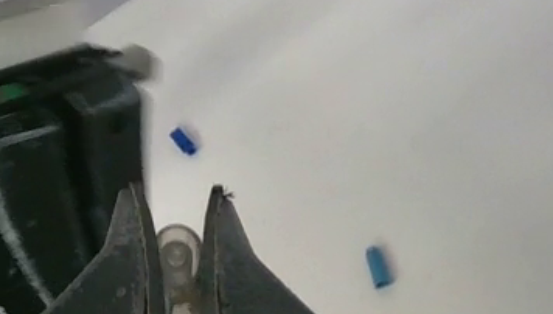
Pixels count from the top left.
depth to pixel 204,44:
68.4 centimeters
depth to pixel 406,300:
48.5 centimeters
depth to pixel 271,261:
53.6 centimeters
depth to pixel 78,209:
19.1 centimeters
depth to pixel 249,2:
69.5 centimeters
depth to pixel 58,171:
18.3 centimeters
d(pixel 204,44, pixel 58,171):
51.6 centimeters
